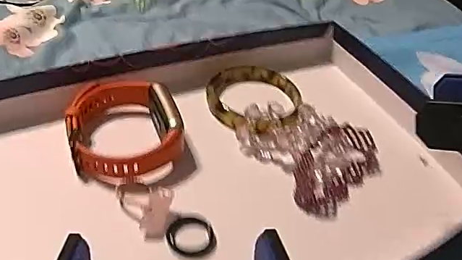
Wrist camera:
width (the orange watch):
6.1 cm
